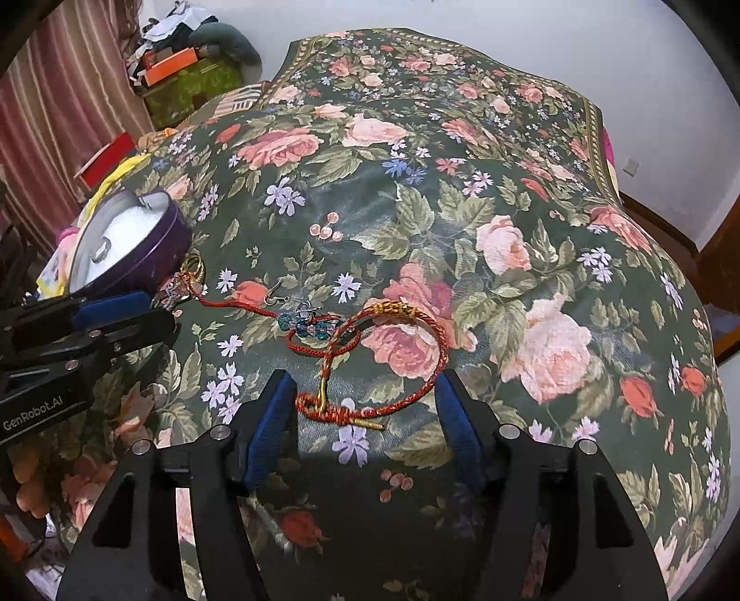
depth from camera for the floral bedspread @ (509, 241)
[cm] Reply in plain English. 13.9 centimetres or so.
Calculate the distance from the purple heart-shaped tin @ (171, 231) to the floral bedspread @ (509, 241). [cm] Reply in plain English. About 20.5 centimetres.
I'd like the distance from the camera to the purple heart-shaped tin @ (171, 231). [cm] Reply in plain English. 15.2 centimetres or so.
What's the depth of the surface at (525, 237) in this frame in cm? Reply in plain English. The surface at (525, 237) sits about 14.0 centimetres away.
The surface at (446, 331) is how far from the camera in cm? Reply in plain English. Maybe 12.8 centimetres.
